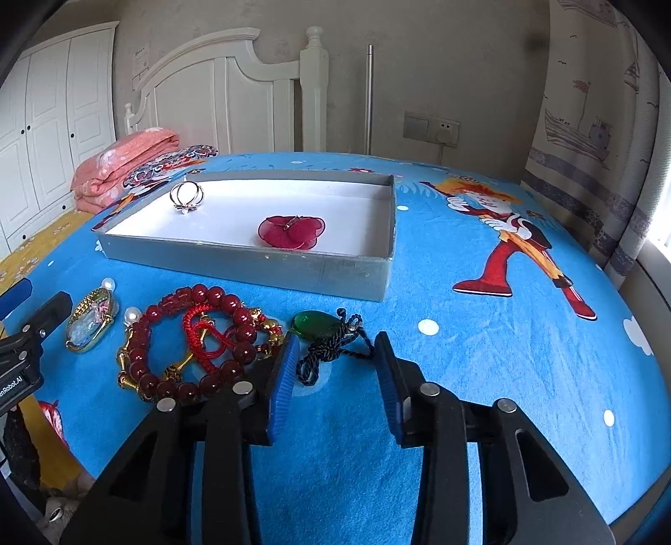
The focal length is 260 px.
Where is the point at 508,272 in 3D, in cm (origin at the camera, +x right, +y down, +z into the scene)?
(14.4, -0.4, 18.5)

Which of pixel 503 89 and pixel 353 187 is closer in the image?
pixel 353 187

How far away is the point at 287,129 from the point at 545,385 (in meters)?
0.960

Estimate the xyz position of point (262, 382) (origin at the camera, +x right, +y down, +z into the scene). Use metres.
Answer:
(-0.025, 0.036, 0.081)

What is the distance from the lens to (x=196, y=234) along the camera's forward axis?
22.4 cm

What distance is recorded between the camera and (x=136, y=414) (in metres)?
0.088

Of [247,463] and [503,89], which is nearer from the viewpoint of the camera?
[247,463]

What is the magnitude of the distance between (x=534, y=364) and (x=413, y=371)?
96mm

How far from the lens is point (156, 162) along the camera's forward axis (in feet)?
2.286

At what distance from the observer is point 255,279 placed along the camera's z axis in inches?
6.53

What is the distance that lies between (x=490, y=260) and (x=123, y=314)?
0.987 feet

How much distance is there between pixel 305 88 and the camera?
0.669 metres

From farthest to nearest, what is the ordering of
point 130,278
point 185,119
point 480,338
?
point 185,119
point 130,278
point 480,338

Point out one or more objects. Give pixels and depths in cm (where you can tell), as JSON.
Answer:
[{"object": "red bead bracelet", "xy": [197, 340]}, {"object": "grey tray", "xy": [252, 264], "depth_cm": 15.7}, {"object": "green pendant", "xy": [311, 325], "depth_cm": 13.4}, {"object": "blue cartoon bedsheet", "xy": [482, 356], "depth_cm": 12.3}, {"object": "loose pearl", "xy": [133, 315], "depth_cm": 13.0}, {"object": "gold bangle", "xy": [89, 325]}]

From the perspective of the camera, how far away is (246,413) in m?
0.068

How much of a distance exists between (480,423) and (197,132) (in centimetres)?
134.1

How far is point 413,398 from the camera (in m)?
0.073

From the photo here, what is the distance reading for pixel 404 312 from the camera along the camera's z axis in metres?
0.152
